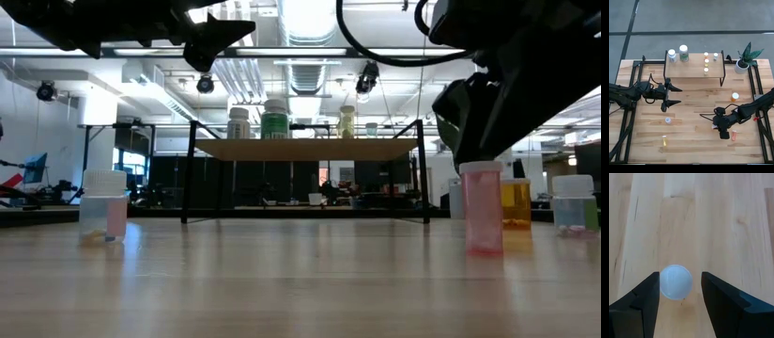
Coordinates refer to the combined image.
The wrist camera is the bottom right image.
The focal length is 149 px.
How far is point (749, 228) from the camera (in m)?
0.18
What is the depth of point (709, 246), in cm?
17.7
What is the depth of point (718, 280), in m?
0.09
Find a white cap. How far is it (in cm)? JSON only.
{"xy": [676, 282], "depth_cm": 11.2}
